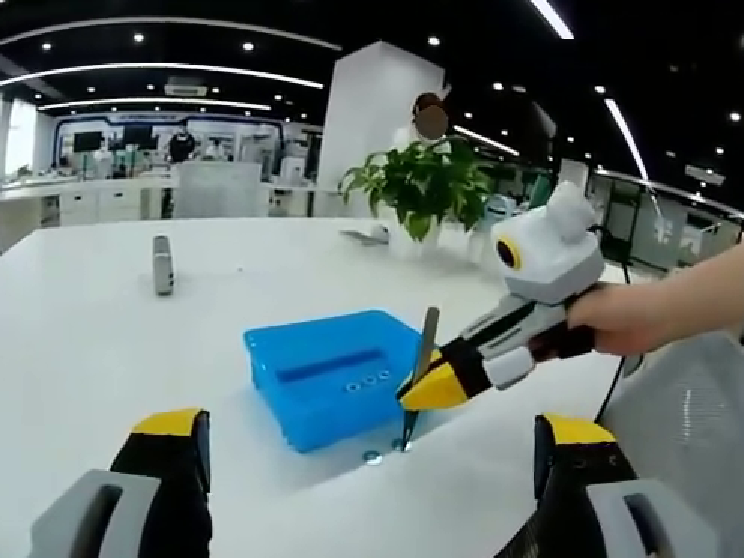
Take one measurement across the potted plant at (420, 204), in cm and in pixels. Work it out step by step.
Actual size ~ 25.2 cm
Endpoints: (404, 148), (432, 242)
Apparent size = sqrt((432 - 404)**2 + (242 - 148)**2) = 98 px
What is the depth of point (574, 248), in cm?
18.8
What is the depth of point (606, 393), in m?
0.31
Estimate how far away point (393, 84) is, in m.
2.84
